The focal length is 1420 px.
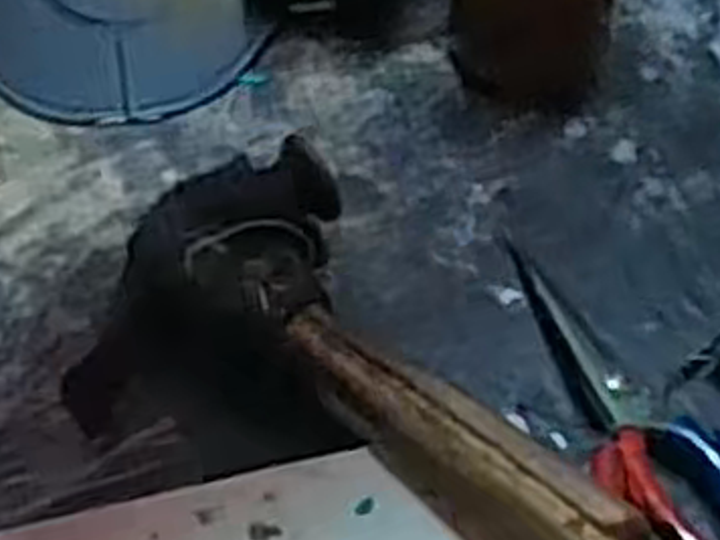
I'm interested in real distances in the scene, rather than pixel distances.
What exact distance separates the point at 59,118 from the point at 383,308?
0.14m

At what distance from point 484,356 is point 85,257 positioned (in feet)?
0.46

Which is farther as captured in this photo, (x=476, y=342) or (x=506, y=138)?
(x=506, y=138)

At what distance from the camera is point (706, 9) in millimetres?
579

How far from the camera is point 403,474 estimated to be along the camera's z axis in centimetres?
41.4

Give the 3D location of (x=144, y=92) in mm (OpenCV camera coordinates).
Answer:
(-80, -65, 535)

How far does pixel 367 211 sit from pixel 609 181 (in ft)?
0.29

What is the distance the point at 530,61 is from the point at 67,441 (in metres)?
0.23

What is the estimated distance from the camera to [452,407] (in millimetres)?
399

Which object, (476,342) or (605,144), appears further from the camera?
(605,144)

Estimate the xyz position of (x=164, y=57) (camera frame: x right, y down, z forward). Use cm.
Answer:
(-7.3, -7.9, 54.0)

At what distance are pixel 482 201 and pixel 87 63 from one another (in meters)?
0.16

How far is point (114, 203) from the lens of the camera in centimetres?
50.5

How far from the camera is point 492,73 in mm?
541

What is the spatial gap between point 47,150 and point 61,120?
0.01m

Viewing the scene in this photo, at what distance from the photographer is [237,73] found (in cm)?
54.2

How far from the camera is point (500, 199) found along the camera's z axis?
20.06 inches

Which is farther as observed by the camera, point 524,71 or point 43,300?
point 524,71

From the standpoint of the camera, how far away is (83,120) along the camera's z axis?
527 millimetres

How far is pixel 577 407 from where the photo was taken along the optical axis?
45.7 cm

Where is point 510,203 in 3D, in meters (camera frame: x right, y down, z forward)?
(0.054, -0.024, 0.509)
